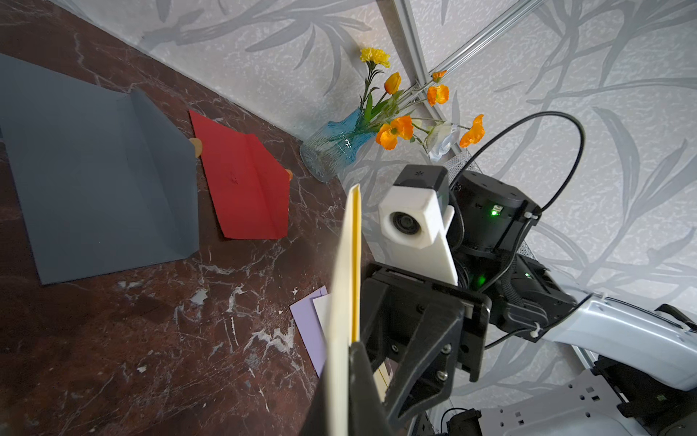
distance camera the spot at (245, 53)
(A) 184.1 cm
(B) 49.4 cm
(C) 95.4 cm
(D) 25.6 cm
(B) 49.4 cm
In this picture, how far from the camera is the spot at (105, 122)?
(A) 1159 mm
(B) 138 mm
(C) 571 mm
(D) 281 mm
(D) 281 mm
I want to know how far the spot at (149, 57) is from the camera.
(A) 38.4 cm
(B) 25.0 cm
(A) 38.4 cm
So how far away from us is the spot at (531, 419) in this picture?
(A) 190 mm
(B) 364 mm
(B) 364 mm
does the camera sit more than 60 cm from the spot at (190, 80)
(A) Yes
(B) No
(B) No
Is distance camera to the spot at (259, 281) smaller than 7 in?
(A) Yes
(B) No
(B) No
